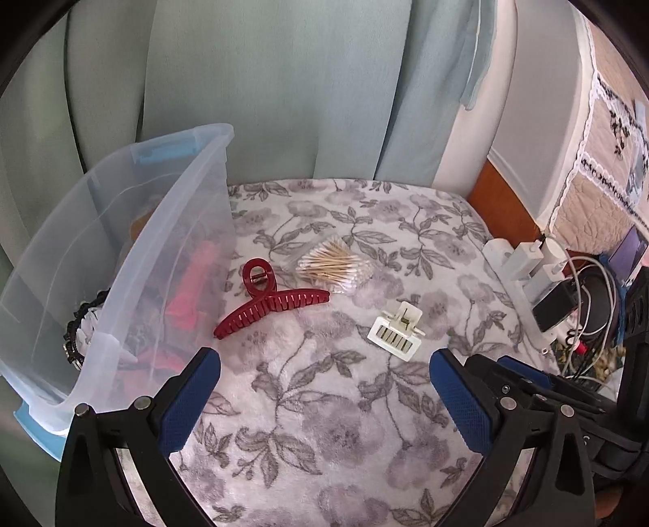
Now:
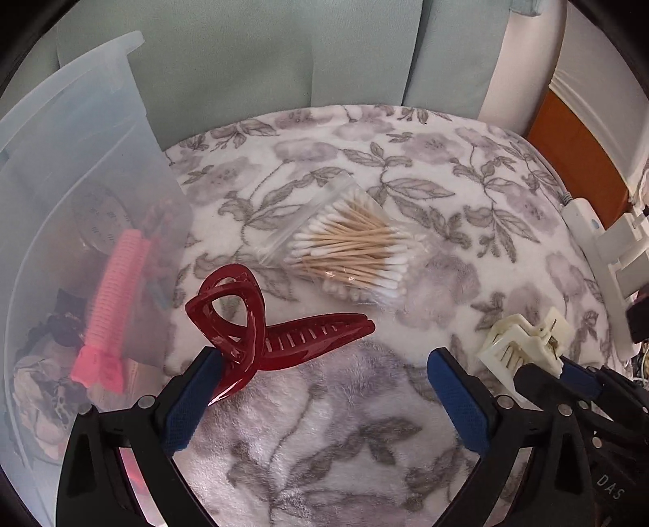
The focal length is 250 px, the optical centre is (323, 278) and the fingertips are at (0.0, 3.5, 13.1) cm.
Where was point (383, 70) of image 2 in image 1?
[362, 157]
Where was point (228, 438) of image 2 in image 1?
[256, 360]
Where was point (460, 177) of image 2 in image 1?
[403, 230]
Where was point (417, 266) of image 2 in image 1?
[363, 276]
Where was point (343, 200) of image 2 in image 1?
[328, 241]
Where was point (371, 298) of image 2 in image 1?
[338, 289]
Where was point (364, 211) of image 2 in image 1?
[338, 248]
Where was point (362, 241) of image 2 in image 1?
[336, 261]
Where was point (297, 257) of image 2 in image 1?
[303, 267]
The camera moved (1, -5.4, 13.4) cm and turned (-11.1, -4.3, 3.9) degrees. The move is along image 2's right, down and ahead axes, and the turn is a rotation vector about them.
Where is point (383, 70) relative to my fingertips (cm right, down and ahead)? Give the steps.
Match in image 1: (362, 157)
Lens distortion: too large to triangulate
Estimated depth: about 18.8 cm
Right of the camera: about 6.4 cm
Down from the camera: about -22.0 cm
Offset = (right, down, depth) - fingertips = (6.4, -22.0, 18.8) - (0.0, 3.5, 13.1) = (6.4, -25.5, 5.7) cm
Between the fingers? no
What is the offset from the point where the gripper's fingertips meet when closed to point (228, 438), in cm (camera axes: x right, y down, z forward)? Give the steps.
Match in image 1: (256, 360)
Lens distortion: too large to triangulate
Estimated depth: about 11.5 cm
Right of the camera: about -5.4 cm
Down from the camera: about 9.3 cm
Offset = (right, down, depth) - fingertips = (-5.4, 9.3, 11.5) - (0.0, 3.5, 13.1) = (-5.4, 5.8, -1.6) cm
Between the fingers? no
